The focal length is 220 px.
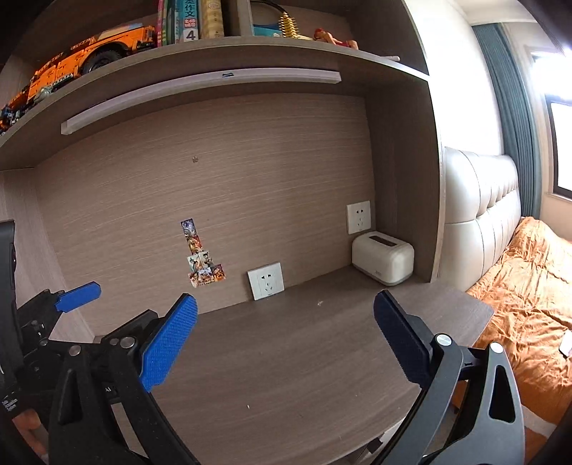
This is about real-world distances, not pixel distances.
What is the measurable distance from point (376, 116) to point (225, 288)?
60.8 centimetres

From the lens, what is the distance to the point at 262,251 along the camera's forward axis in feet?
1.730

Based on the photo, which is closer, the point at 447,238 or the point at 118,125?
the point at 118,125

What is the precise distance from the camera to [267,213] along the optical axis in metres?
0.507

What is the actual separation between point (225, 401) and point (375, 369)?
0.253m

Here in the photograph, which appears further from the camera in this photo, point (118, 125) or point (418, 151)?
point (418, 151)

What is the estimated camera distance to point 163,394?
0.892 feet

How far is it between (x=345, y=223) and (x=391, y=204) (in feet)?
0.466

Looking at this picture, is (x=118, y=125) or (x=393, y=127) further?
(x=393, y=127)

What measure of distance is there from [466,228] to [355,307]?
53.0cm

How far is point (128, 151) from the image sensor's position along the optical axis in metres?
0.351

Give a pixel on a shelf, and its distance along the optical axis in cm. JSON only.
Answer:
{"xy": [215, 53], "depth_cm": 19.9}

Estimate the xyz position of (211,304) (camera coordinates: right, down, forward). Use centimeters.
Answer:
(-18.7, 17.6, 51.4)

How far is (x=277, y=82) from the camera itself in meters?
0.352

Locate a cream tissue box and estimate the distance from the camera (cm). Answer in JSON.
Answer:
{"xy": [382, 258], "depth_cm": 50.2}

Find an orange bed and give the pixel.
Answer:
(528, 286)

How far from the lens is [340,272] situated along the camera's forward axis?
612mm

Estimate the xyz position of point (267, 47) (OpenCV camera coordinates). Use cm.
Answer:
(-2.3, -24.6, 21.0)

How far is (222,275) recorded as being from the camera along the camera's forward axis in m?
0.506

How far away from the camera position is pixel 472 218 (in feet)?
1.968
